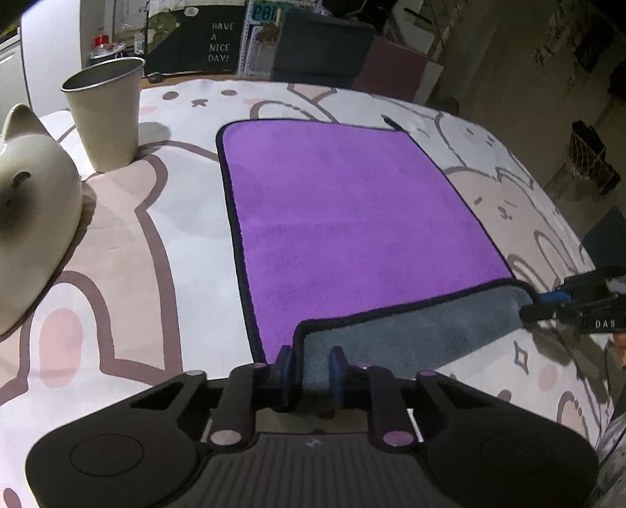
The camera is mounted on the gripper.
Q1. Pick the nearer of the spot at pixel [498, 272] and the spot at pixel [362, 255].
A1. I'd say the spot at pixel [362, 255].

Q2. how much further back is the spot at pixel [224, 181] compared to the spot at pixel [356, 378]
A2. Roughly 5.7 inches.

Q3. closer one? the beige metal cup at [106, 113] / the spot at pixel [164, 429]
A3. It looks like the spot at pixel [164, 429] is nearer.

Q4. Tell me the distance from the viewpoint to the purple towel at [344, 211].
A4. 10.3 inches from the camera.

Q5. Distance from camera: which is greater, the spot at pixel [307, 190] or the spot at pixel [125, 458]?
A5. Looks like the spot at pixel [307, 190].

Q6. How far off is the purple towel at [344, 211] from the beige metal cup at [106, 113]?
A6. 9.4 inches or so.

Q7. Using depth, how far is the spot at pixel [307, 190] from the spot at pixel [224, 181]?
A7. Around 3.1 inches.

